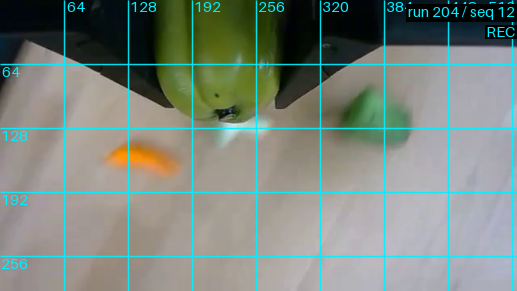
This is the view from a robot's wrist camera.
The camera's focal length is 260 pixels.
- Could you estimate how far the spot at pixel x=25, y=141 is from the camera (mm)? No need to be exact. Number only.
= 253
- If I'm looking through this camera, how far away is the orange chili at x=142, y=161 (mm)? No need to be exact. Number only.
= 188
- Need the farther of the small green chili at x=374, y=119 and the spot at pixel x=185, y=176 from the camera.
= spot at pixel x=185, y=176
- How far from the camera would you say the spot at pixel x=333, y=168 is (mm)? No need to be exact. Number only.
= 156
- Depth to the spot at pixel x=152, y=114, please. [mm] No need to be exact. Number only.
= 204
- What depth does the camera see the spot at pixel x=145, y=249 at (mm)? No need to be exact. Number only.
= 192
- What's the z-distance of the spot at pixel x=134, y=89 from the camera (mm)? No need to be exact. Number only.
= 86
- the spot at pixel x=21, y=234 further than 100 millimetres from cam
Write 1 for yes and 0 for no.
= 1
